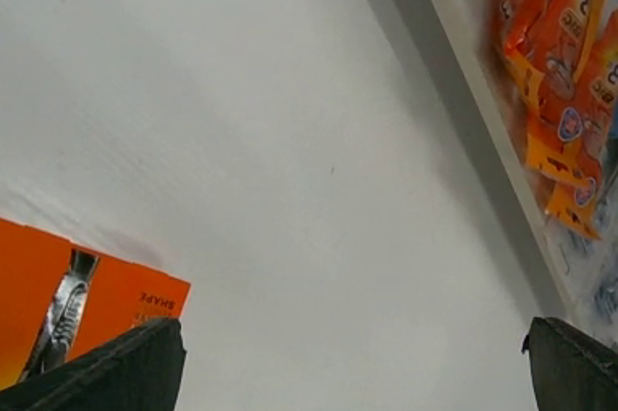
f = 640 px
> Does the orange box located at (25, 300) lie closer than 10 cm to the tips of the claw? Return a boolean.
false
